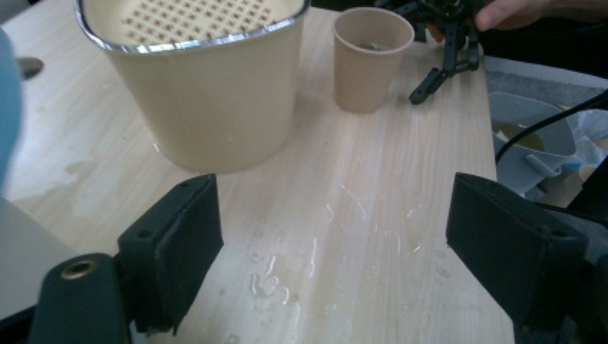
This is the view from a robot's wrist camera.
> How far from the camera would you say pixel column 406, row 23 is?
~11.3in
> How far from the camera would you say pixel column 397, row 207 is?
~10.5in
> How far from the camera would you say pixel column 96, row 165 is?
~10.9in
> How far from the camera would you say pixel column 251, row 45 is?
~7.2in
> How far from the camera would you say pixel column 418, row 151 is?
~11.9in
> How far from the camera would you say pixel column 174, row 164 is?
~11.0in
